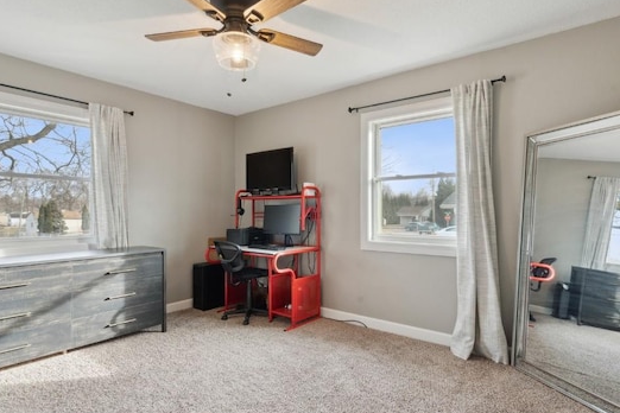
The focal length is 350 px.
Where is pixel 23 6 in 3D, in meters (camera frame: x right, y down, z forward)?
(-1.85, -1.29, 2.30)

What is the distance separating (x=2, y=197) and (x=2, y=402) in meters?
1.74

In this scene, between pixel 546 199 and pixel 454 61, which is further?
pixel 454 61

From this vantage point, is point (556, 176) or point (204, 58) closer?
point (556, 176)

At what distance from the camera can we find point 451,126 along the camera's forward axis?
3161 millimetres

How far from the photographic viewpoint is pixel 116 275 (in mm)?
3118

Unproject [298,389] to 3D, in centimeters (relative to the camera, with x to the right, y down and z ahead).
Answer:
(-7, 121, 229)

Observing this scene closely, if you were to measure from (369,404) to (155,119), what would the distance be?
359cm

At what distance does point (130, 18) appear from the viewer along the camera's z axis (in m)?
2.42

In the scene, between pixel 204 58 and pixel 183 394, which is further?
pixel 204 58

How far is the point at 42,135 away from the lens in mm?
3292

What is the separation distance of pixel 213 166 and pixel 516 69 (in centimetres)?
348

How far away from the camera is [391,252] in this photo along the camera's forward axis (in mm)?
3400

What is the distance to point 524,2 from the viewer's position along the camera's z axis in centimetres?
220

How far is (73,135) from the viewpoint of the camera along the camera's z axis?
137 inches

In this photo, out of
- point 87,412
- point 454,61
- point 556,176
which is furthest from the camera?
point 454,61

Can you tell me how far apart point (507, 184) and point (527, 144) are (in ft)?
1.11

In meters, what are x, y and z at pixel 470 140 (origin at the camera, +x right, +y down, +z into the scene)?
(1.31, -0.54, 2.83)

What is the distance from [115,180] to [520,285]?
3.77 metres

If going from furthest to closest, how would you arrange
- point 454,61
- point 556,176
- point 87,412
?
point 454,61, point 556,176, point 87,412

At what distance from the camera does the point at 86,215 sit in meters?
3.55

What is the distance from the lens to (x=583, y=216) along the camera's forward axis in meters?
2.26

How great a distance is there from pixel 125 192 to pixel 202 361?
1941mm
